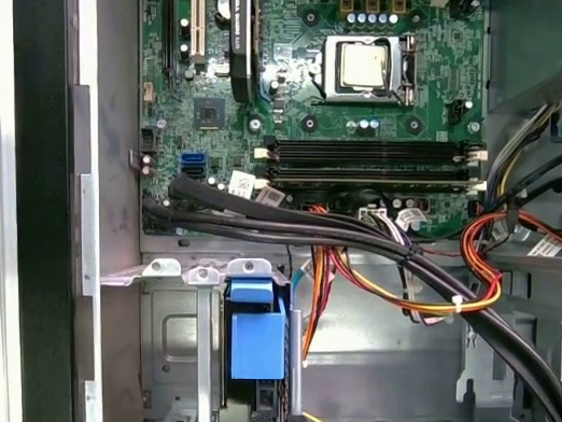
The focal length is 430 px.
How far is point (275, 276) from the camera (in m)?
0.169
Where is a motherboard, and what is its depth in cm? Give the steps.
Position in the image: (341, 104)
Edge pixels: (140, 117), (481, 117)
Span in the image = 481 - 140 = 341 px
Actual span ~ 24.4 cm
Distance = focal length * actual span / span in the image = 430 * 24.4 / 341 = 30.8 cm
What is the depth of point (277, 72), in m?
0.300
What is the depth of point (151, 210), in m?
0.273
